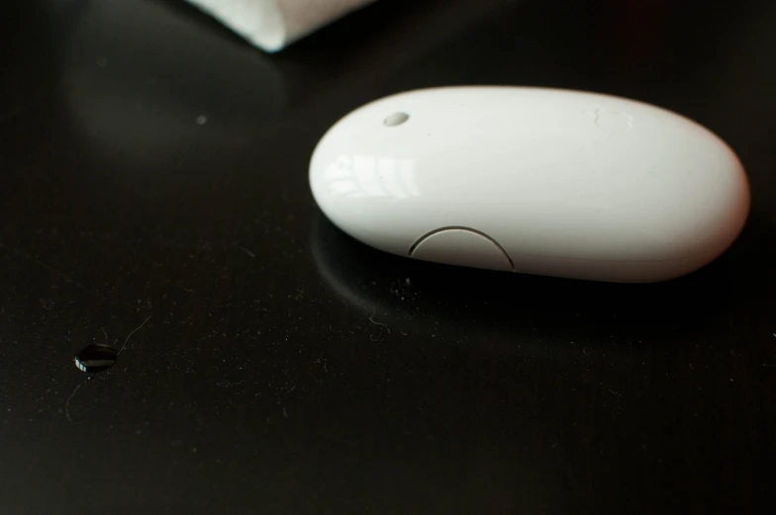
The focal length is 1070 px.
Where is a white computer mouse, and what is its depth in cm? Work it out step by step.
Position in the image: (533, 184)
Edges: (310, 166), (749, 202)
Size in the image = sqrt((749 - 310)**2 + (202 - 166)**2) = 440 px
Actual size ~ 10.6 cm
Depth = focal length * actual size / size in the image = 1070 * 10.6 / 440 = 25.8 cm
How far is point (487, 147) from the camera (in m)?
0.259
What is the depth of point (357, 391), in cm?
25.0
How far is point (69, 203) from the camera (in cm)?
30.2
